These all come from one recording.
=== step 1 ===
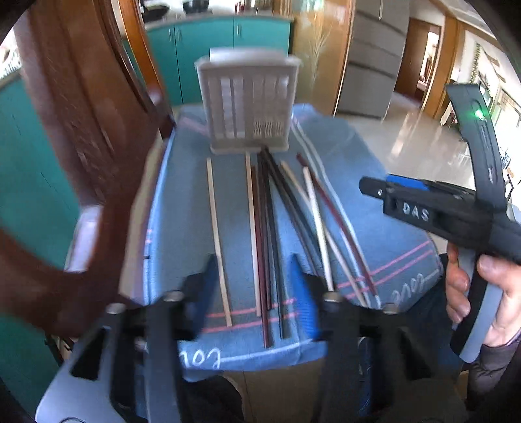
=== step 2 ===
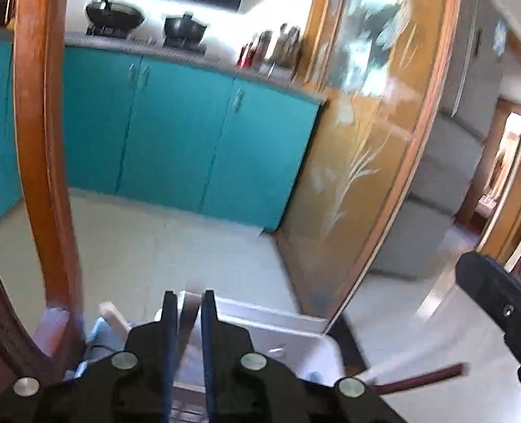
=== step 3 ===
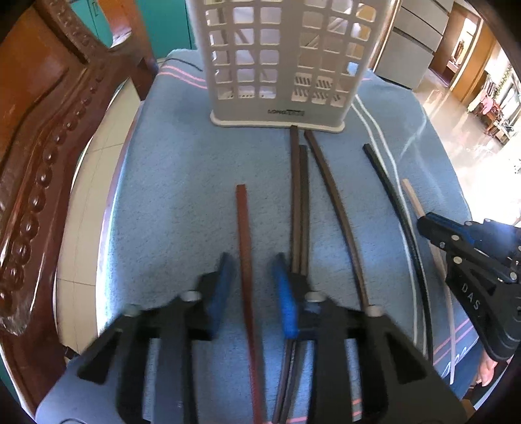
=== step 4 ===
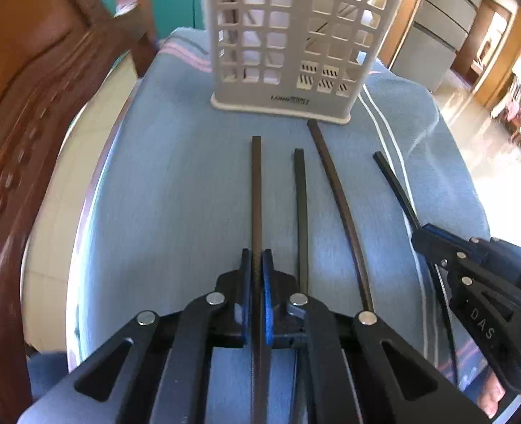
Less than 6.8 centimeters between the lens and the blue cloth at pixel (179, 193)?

No.

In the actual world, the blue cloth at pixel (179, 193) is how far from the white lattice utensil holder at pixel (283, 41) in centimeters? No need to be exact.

12 centimeters.

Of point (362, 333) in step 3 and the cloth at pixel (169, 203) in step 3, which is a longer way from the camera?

The cloth at pixel (169, 203) in step 3.

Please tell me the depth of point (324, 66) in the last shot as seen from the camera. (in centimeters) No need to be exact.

13 centimeters.

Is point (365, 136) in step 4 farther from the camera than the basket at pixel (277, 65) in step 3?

Yes.

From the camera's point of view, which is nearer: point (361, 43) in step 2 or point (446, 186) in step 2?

Point (361, 43) in step 2.

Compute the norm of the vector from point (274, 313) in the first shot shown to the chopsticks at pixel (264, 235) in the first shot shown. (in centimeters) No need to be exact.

9 centimeters.

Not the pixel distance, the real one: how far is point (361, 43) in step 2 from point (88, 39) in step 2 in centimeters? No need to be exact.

120 centimeters.

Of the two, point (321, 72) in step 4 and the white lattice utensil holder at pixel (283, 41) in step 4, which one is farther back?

Point (321, 72) in step 4.

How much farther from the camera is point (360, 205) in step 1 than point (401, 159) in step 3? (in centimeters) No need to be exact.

10 centimeters.

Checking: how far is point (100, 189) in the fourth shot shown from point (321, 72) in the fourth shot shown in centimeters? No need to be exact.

17 centimeters.

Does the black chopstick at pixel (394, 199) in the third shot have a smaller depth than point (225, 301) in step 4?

No.

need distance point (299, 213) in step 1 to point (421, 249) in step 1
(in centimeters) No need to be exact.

19 centimeters.

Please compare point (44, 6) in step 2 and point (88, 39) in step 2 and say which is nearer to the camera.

Point (44, 6) in step 2.

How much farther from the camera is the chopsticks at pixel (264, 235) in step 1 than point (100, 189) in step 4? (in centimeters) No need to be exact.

11 centimeters.

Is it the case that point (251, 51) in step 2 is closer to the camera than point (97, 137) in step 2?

No.

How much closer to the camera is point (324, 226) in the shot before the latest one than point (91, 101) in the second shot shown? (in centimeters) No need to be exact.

108 centimeters.

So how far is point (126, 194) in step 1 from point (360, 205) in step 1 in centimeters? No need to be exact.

29 centimeters.

